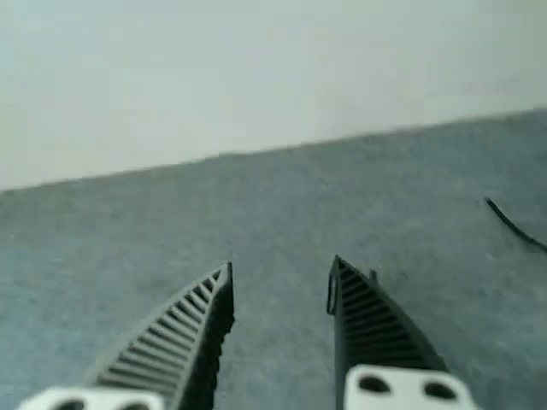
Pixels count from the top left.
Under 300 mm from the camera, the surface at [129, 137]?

No

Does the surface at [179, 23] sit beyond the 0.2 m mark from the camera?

Yes

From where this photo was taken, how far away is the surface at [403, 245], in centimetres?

Somewhere near 39.7 cm.

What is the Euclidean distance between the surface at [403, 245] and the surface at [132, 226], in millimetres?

About 315 mm.

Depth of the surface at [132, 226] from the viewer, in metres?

That's 0.473 m.

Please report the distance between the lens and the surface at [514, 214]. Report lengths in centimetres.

It's roughly 40.3 cm from the lens.

